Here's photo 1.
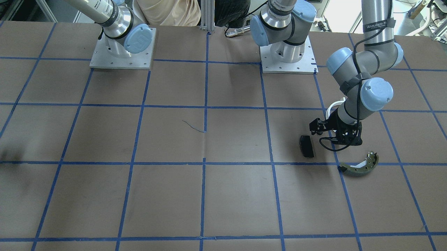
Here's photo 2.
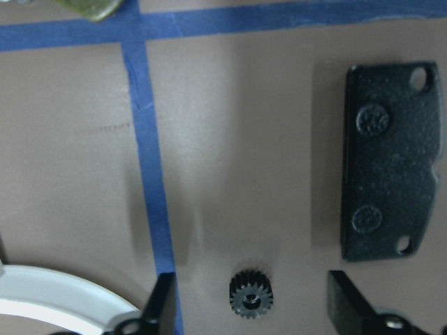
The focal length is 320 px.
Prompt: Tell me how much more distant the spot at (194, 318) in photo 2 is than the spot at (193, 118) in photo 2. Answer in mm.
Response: Around 32mm deeper.

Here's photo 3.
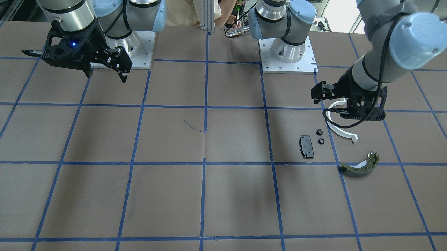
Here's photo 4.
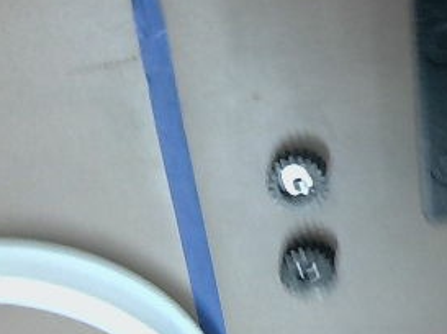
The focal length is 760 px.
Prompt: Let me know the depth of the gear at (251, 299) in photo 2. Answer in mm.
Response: Close to 162mm.

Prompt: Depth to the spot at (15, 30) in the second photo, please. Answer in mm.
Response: Its depth is about 130mm.

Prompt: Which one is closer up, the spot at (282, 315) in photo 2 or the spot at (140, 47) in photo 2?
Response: The spot at (140, 47) in photo 2.

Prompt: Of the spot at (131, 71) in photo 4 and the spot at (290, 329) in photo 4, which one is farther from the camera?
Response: The spot at (290, 329) in photo 4 lies farther out.

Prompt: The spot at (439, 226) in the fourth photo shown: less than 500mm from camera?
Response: Yes

